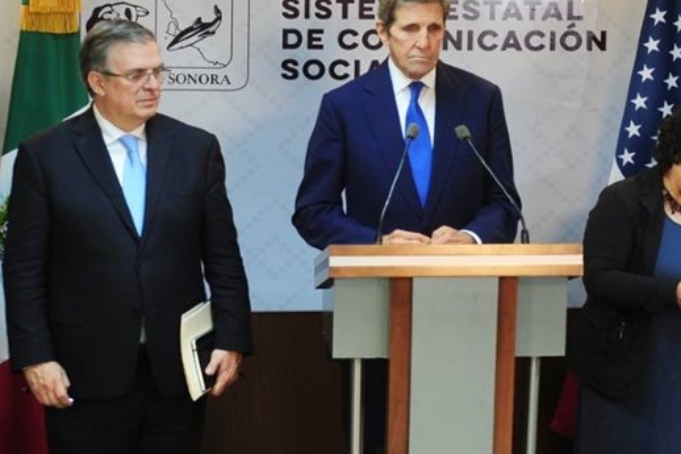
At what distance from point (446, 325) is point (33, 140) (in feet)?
4.09

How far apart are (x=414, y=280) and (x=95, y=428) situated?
1.01 meters

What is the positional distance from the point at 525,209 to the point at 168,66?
52.8 inches

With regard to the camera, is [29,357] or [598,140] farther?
[598,140]

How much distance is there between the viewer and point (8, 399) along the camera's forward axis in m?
5.25

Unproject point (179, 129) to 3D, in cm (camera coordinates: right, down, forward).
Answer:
(-45, -27, 450)

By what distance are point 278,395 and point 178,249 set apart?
139 cm

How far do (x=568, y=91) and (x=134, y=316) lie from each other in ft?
6.66

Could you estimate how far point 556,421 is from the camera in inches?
218

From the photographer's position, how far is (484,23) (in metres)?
5.63

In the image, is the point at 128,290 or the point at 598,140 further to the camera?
the point at 598,140

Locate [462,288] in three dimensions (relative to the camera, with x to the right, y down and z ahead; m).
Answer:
(0.31, 0.16, 4.05)

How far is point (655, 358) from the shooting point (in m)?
4.54

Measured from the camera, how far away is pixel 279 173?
5601 millimetres

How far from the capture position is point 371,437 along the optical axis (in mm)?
4626

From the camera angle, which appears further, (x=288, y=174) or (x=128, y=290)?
(x=288, y=174)

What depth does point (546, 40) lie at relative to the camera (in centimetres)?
565

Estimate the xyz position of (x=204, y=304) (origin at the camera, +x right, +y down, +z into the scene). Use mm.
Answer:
(-376, 214, 4457)

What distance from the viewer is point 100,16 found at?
5.48m

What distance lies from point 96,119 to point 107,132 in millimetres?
51

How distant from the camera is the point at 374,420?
461 cm
